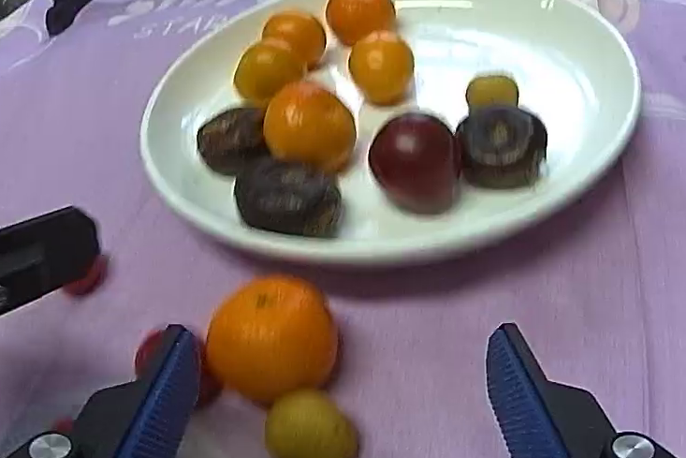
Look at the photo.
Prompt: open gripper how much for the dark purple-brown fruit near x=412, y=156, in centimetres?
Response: 3.7 centimetres

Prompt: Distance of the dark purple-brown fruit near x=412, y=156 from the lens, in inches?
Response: 8.9 inches

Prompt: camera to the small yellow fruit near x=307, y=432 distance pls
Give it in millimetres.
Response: 166 millimetres

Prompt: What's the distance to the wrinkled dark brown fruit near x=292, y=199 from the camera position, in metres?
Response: 0.224 metres

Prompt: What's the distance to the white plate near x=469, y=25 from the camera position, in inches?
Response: 13.8 inches

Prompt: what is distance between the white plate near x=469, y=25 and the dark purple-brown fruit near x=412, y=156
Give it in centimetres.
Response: 16.3 centimetres

